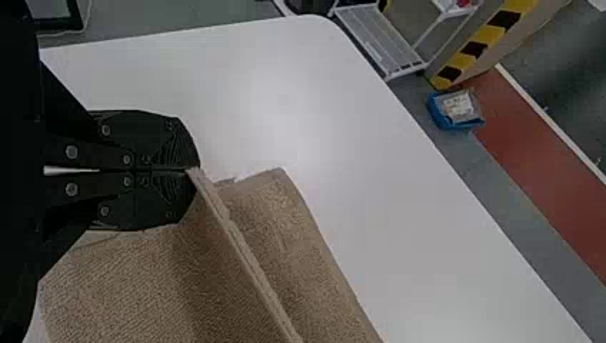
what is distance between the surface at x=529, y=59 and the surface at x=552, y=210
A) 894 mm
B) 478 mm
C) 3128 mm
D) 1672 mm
D)

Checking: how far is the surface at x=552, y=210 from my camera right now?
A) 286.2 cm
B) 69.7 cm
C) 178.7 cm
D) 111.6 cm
C)

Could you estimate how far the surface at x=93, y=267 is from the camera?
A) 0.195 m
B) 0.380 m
A)

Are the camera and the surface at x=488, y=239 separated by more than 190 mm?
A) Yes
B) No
A)

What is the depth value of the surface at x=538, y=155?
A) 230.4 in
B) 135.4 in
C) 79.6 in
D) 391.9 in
C)

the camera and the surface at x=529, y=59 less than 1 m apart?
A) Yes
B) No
B)

